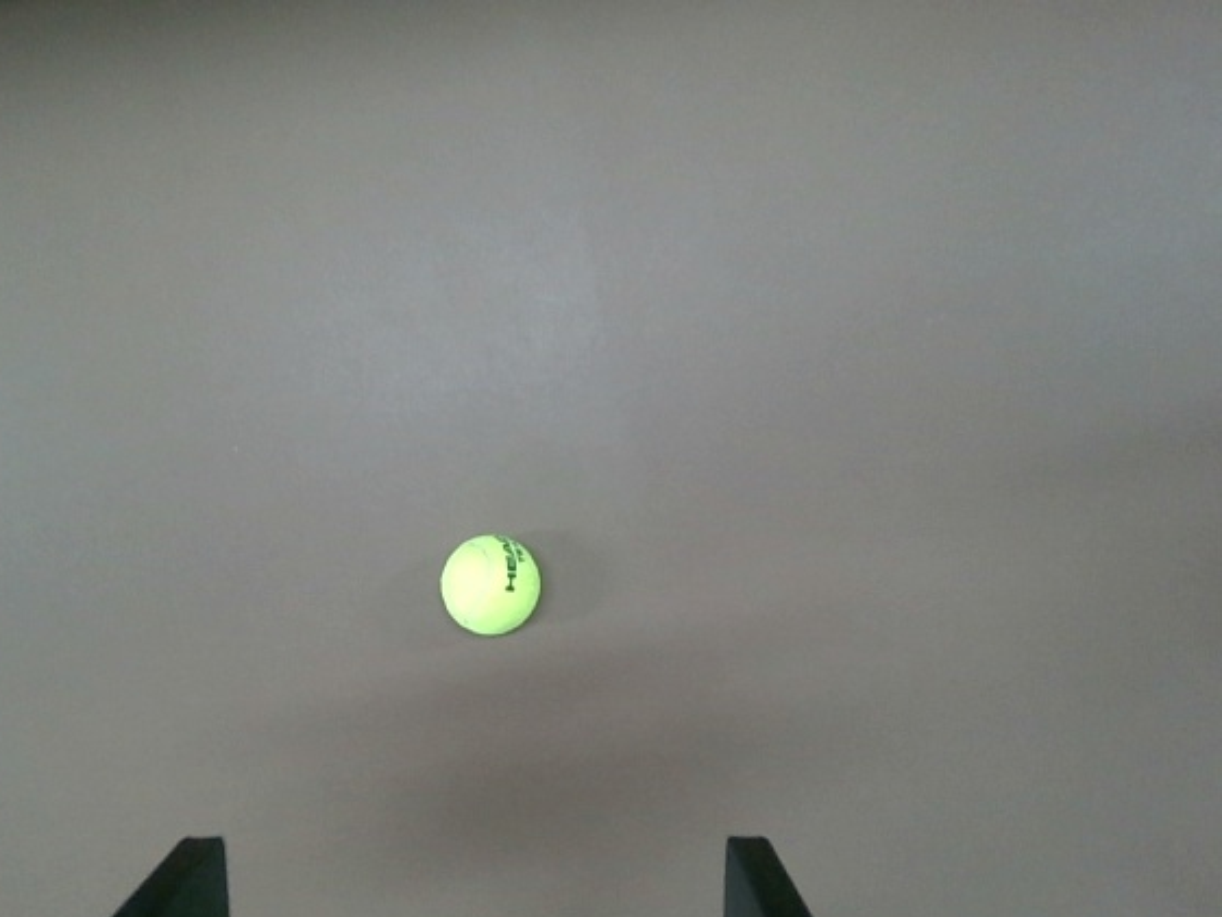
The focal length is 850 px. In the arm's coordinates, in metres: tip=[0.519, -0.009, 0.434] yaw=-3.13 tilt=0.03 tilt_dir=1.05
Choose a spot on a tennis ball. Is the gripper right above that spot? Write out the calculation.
Tennis ball: at (489, 576)
Going straight down, the gripper lands at: (526, 559)
Error right in the image ≈ -0.024 m
Error up in the image ≈ -0.008 m
Image right, in the arm's axes = (cos(yaw), sin(yaw)) = (cos(-3.13), sin(-3.13)) = (-1.000, -0.012)
Image up, in the arm's axes = (-sin(yaw), cos(yaw)) = (0.012, -1.000)
Move = error right * image right + error up * image up = -0.024 * (-1.000, -0.012) + (-0.008) * (0.012, -1.000) = (0.024, 0.008) m
New position = tip + move = (0.519, -0.009) + (0.024, 0.008) = (0.543, -0.001) m
Distance to move = sqrt(0.024^2 + 0.008^2) = 0.025 m
Lined up (within 0.02 m)? 0.025 >= 0.02, so no
